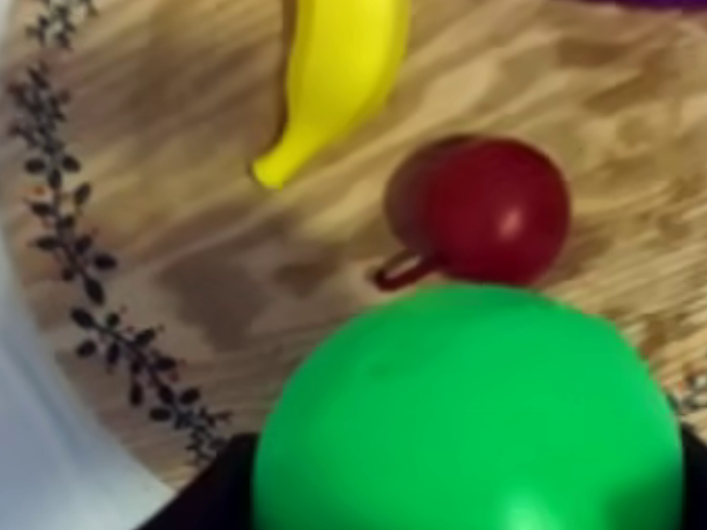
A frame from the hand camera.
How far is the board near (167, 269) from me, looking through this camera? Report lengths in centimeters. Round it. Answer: 28 centimeters
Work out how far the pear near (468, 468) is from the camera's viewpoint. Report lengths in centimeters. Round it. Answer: 10 centimeters
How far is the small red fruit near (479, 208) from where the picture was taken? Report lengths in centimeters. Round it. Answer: 25 centimeters
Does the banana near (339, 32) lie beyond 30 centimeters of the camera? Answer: No
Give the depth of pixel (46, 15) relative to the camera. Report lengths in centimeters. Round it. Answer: 25 centimeters
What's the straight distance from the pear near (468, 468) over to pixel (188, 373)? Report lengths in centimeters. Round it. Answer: 20 centimeters
